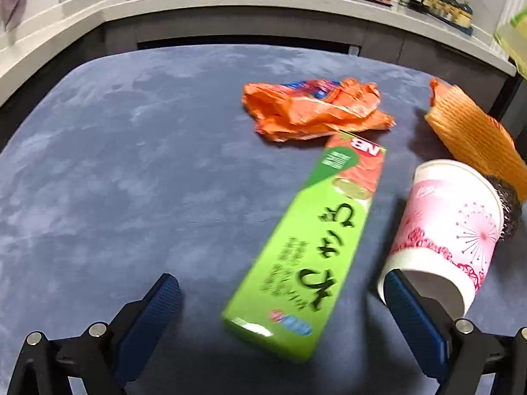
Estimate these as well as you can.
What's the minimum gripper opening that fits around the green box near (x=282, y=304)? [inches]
About 1.5 inches.
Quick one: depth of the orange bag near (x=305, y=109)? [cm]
It's about 18.9 centimeters away.
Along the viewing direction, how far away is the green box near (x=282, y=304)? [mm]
Somewhere near 101 millimeters.
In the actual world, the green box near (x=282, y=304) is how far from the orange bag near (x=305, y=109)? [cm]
The distance is about 14.2 centimeters.
